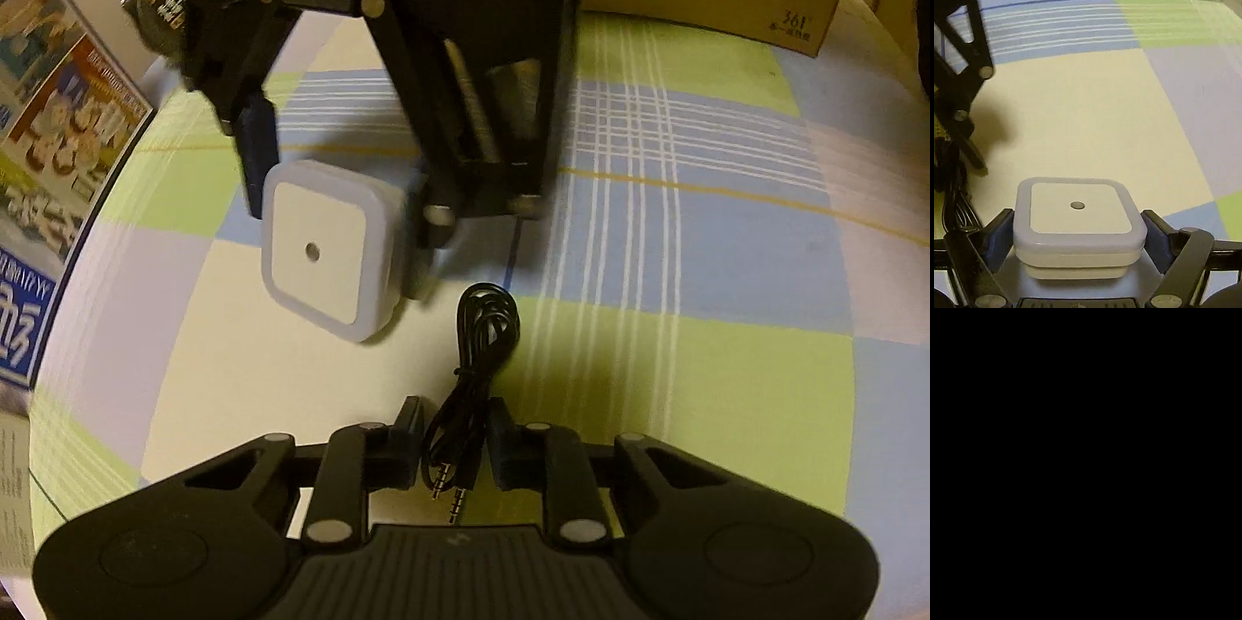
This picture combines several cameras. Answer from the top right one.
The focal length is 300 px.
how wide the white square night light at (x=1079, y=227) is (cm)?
5.1 cm.
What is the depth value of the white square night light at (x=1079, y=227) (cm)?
11.1 cm.
